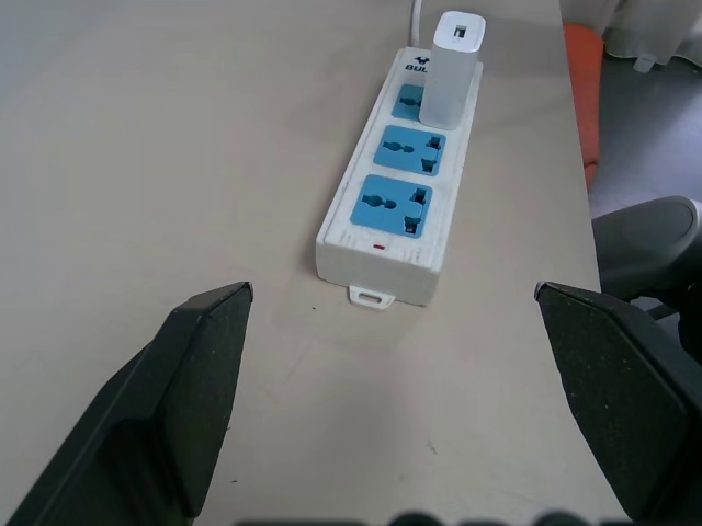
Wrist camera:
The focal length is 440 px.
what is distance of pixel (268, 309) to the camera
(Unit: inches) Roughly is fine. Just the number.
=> 8
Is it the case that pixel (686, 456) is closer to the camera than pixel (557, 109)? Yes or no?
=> Yes
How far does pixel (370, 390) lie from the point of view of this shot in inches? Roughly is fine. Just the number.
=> 8
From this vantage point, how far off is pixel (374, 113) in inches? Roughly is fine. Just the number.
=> 10
